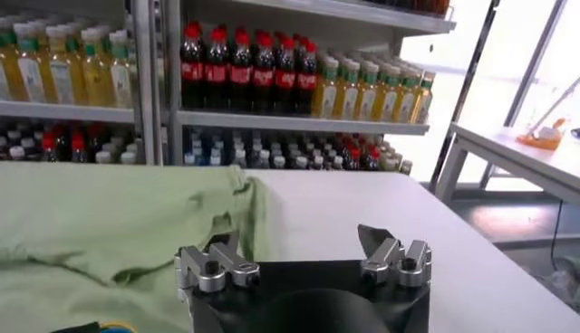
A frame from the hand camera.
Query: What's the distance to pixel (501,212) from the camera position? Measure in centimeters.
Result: 212.9 centimeters
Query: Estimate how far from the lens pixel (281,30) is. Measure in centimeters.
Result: 119.3 centimeters
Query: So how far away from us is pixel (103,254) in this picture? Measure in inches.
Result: 10.4 inches
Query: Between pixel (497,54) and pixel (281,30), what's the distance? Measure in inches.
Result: 54.8 inches
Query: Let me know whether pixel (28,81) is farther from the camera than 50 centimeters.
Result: Yep
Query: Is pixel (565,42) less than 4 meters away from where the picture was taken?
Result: Yep
